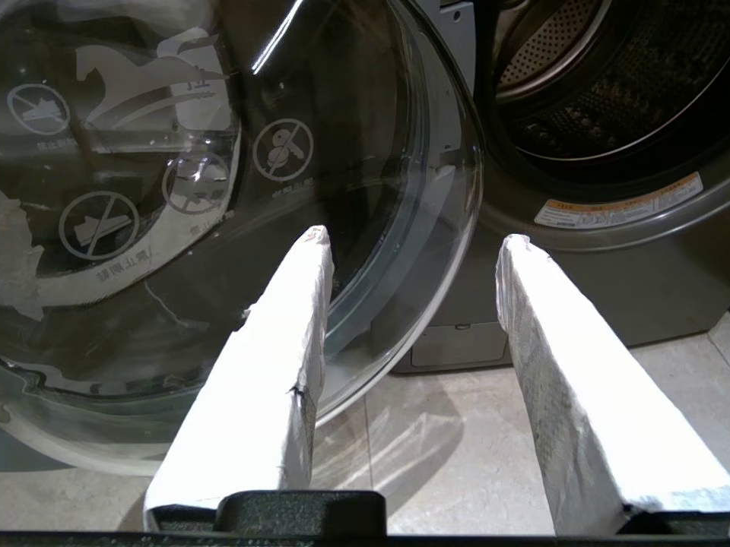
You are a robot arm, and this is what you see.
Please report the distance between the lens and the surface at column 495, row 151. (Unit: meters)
about 0.612m
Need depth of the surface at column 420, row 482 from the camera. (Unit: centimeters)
about 79.8cm
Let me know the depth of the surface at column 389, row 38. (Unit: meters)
about 0.393m
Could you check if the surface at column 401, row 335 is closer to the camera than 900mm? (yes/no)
yes
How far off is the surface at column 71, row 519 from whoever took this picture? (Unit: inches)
about 30.6in
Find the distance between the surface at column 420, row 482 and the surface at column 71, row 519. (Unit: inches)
about 22.1in
